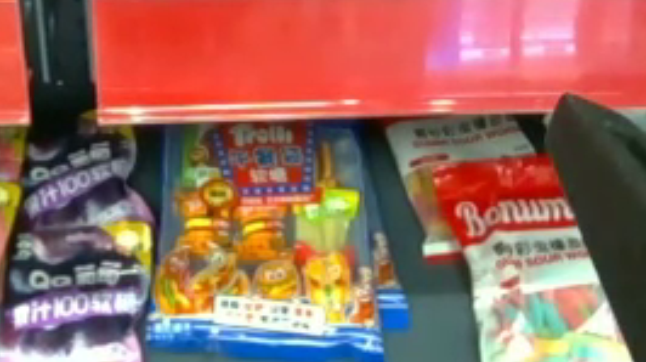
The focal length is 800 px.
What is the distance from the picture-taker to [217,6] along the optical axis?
204 millimetres

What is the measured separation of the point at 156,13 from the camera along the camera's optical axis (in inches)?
7.95

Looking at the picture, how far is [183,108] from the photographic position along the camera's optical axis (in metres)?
0.217

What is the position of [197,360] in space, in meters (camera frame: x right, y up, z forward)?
(-0.074, -0.105, 0.464)

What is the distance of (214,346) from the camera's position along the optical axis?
0.466 m

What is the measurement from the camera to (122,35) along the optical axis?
0.204 metres

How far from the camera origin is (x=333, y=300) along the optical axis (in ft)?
1.579

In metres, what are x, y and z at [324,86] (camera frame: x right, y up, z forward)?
(0.000, 0.026, 0.223)

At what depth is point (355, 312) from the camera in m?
0.478

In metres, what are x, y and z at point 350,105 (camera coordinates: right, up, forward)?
(0.007, 0.021, 0.227)

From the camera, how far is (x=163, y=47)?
20.7 centimetres

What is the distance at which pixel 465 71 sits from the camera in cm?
22.8
